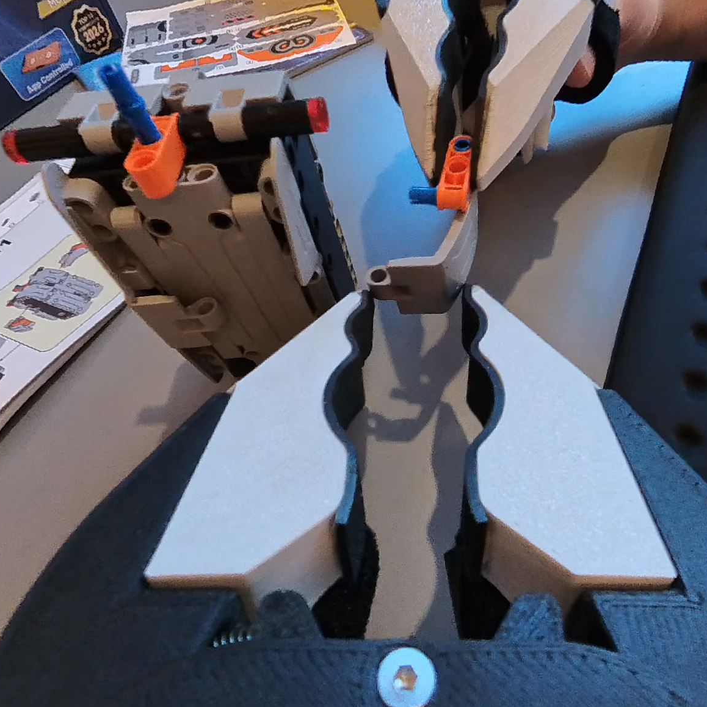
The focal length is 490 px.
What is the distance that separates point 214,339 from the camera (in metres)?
0.17

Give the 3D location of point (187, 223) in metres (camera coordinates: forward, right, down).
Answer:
(0.133, -0.041, -0.034)

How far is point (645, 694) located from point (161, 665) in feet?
0.17

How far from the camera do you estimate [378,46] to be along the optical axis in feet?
1.14

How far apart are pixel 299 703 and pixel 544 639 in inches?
1.08

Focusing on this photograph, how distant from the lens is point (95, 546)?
74 millimetres

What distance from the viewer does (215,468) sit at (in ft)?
0.27

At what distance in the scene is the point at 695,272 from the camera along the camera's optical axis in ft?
0.57

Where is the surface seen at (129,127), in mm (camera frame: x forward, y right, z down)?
(123, -51, -54)

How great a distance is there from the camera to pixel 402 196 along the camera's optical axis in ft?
0.85

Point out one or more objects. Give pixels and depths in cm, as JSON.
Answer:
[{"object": "orange connector", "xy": [453, 173], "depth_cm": 12.6}, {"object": "grey brick model", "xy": [215, 240], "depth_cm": 13.6}, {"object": "sticker sheet", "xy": [241, 30], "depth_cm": 38.6}]

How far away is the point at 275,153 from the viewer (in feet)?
0.40

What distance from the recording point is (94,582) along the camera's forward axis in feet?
0.23

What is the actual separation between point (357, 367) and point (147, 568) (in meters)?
0.05
